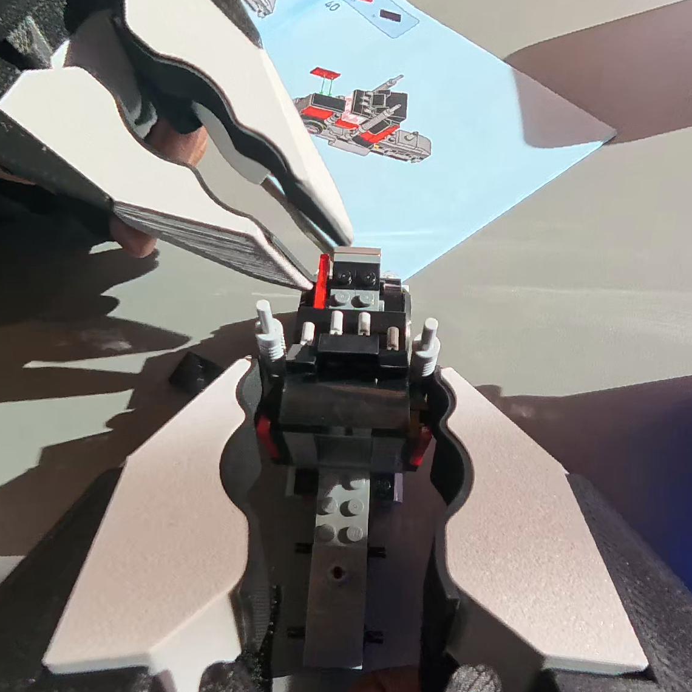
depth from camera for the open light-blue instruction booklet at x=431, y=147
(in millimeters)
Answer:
The depth is 242 millimeters.
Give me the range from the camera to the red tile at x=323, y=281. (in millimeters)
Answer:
167 millimeters, roughly.
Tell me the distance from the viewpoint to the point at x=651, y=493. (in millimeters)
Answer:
Approximately 146 millimeters.
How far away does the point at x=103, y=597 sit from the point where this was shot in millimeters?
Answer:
65 millimeters from the camera.
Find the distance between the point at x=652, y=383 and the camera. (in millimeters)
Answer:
That's 164 millimeters.
